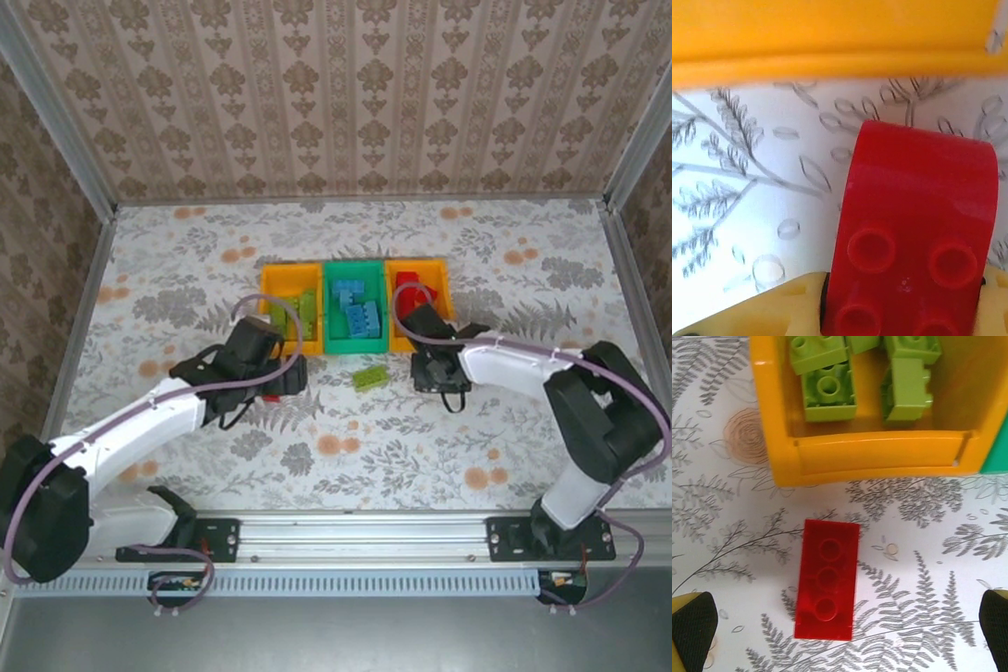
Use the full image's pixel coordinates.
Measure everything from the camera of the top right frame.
The red brick located at (915, 227) lies at roughly 0.07 m from the camera.
The point at (909, 108) lies at roughly 0.09 m from the camera.
The point at (780, 220) lies at roughly 0.10 m from the camera.
The point at (965, 293) lies at roughly 0.07 m from the camera.
The point at (728, 219) lies at roughly 0.10 m from the camera.
The point at (784, 121) lies at roughly 0.10 m from the camera.
